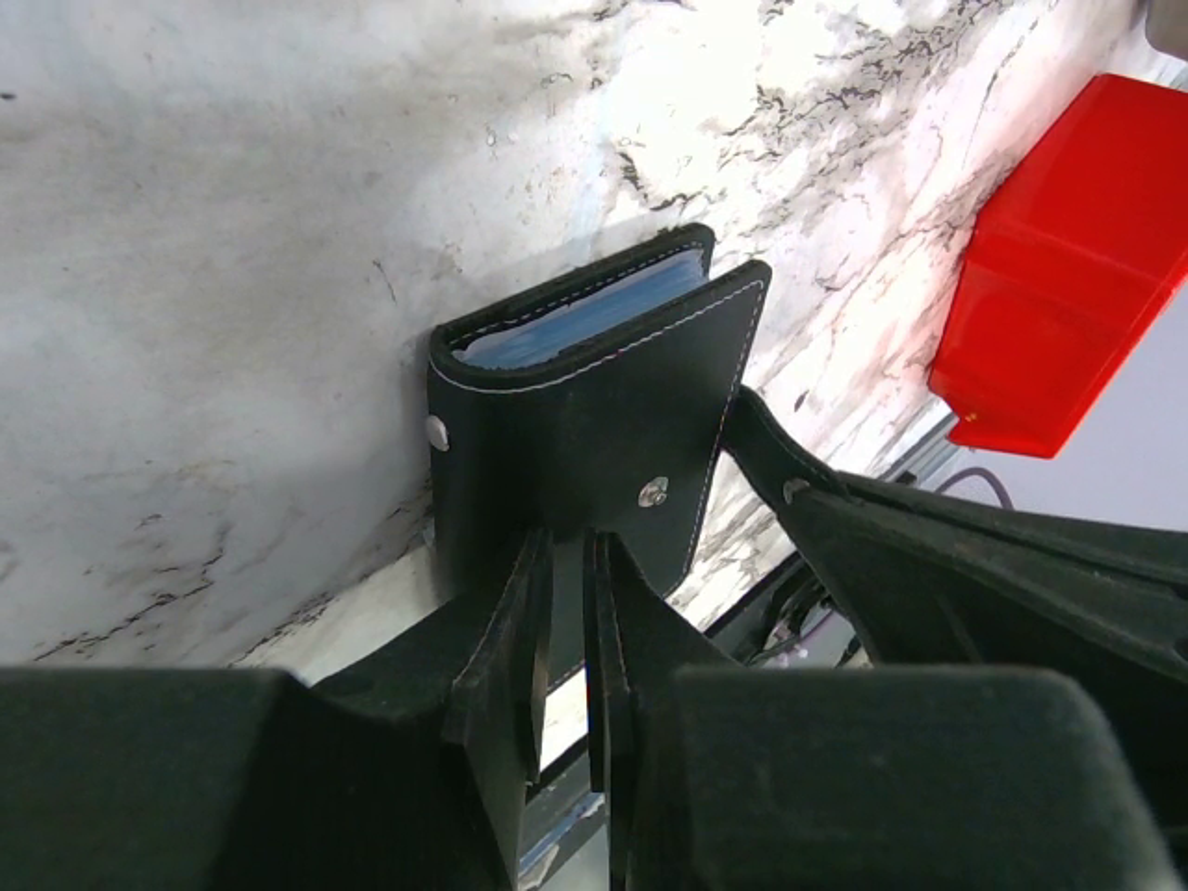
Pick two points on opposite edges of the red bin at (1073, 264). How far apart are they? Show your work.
Real span ≈ 8.1 cm
Edge pixels: (986, 206), (1148, 324)
Apparent span = sqrt((1148 - 986)^2 + (324 - 206)^2) = 200 px
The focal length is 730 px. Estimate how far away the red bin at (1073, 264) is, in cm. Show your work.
Distance = focal length * real span / apparent span = 730 * 8.1 / 200 = 29.6 cm
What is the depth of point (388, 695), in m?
0.068
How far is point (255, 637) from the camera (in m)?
0.126
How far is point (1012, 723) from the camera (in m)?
0.032
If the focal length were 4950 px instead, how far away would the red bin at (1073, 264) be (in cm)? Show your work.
Distance = focal length * real span / apparent span = 4950 * 8.1 / 200 = 200.5 cm
